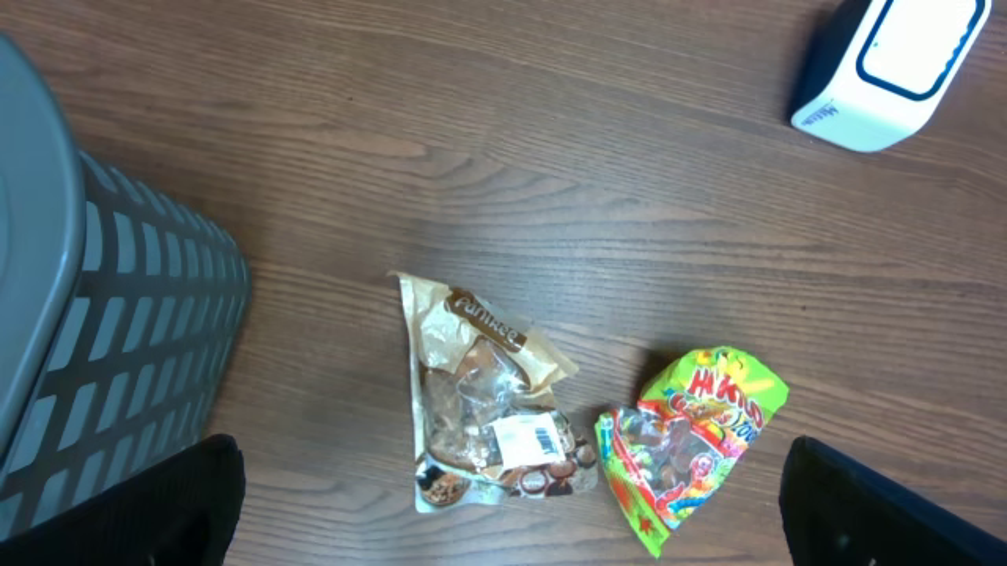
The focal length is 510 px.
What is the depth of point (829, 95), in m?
0.404
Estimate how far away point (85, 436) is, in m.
0.218
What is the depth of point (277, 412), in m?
0.413
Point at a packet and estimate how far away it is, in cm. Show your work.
Location: (672, 442)
Edges: (618, 499), (746, 354)
Span in the image = √((746 - 618)² + (499 - 354)²) = 193 px
Actual span ≈ 15.5 cm
Distance from the camera = focal length × actual span / span in the image = 510 × 15.5 / 193 = 41.0 cm
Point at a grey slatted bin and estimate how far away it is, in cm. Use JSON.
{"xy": [123, 272], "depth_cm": 21.0}
